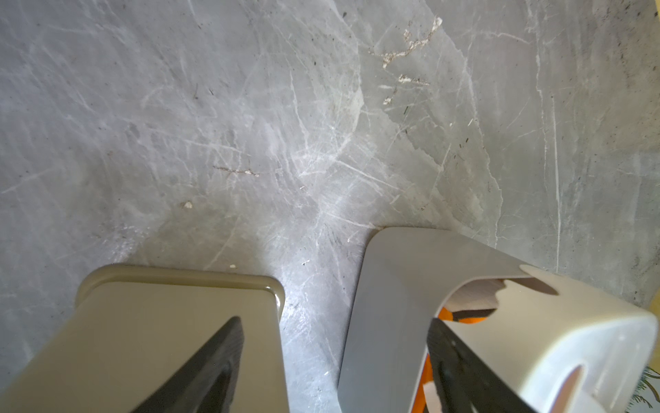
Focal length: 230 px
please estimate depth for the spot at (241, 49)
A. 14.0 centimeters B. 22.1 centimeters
A
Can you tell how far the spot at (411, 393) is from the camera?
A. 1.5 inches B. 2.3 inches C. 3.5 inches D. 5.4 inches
D
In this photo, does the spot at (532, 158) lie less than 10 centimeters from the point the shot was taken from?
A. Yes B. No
B
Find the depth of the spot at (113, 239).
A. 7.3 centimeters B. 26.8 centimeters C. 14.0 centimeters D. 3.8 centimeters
C
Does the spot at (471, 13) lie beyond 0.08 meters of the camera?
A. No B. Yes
B
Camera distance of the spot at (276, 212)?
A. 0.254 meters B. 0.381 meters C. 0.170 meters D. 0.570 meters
C
